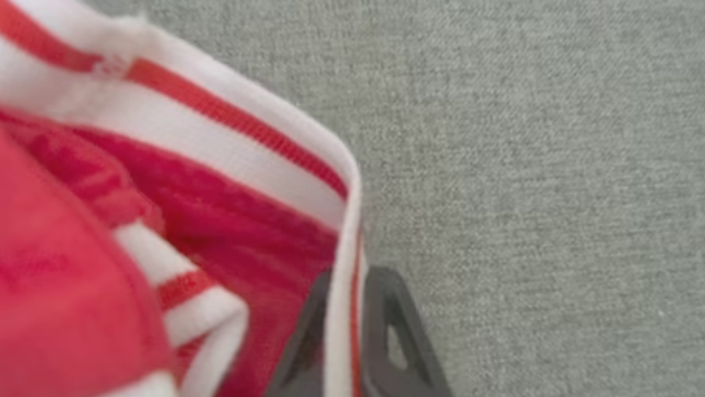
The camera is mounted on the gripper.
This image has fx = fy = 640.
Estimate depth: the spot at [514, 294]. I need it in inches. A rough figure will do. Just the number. 4
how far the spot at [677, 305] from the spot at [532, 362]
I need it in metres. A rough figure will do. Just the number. 0.03
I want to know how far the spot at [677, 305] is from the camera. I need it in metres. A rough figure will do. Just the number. 0.12
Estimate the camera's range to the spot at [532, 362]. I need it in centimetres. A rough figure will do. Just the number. 11
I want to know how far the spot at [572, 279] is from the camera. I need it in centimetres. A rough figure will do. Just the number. 12
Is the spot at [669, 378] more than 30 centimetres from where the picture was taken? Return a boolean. false
